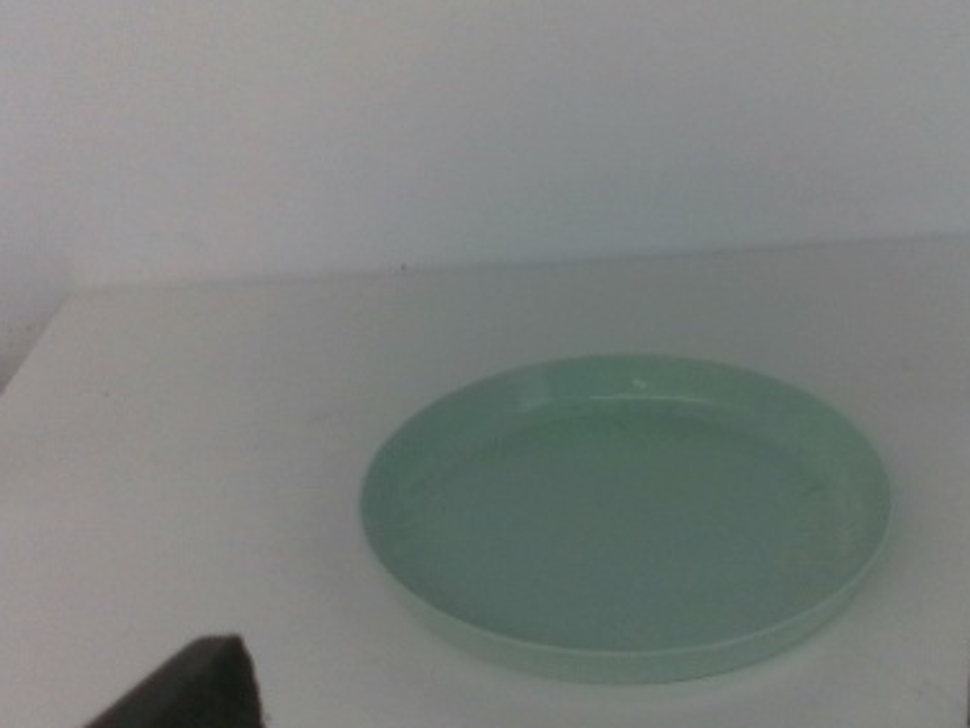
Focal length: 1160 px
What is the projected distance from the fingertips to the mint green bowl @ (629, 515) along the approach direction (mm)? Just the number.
275
